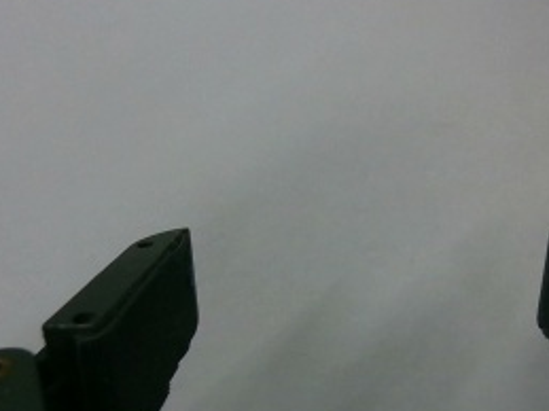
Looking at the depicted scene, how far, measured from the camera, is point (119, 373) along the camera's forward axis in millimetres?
67

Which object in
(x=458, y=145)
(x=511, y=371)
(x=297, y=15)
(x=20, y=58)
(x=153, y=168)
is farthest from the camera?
(x=20, y=58)

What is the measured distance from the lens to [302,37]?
0.190 metres

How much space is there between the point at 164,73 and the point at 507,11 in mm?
140

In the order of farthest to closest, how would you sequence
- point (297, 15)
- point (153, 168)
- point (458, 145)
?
point (297, 15) → point (153, 168) → point (458, 145)

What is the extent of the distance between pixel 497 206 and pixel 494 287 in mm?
26

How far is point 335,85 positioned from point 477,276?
0.288 ft

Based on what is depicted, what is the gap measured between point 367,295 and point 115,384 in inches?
3.15

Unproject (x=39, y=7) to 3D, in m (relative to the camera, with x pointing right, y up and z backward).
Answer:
(-0.113, 0.096, -0.241)

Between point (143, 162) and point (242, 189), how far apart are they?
0.042 meters

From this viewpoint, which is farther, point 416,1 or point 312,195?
point 416,1

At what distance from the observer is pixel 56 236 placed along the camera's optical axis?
0.167 m

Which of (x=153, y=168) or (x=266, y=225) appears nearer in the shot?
(x=266, y=225)

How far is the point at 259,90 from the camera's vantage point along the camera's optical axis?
18.0 centimetres

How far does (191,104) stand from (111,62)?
50mm

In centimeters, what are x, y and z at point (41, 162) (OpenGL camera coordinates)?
(-8.8, 1.6, -18.7)

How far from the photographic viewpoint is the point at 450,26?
175mm

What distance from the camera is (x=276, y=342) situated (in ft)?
0.423

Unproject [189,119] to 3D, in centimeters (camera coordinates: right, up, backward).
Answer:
(-3.1, 3.2, -18.0)

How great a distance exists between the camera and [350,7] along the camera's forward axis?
193 mm

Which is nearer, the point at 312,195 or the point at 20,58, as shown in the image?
the point at 312,195

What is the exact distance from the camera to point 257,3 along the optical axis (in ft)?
0.680

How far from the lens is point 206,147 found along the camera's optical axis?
17.1 cm
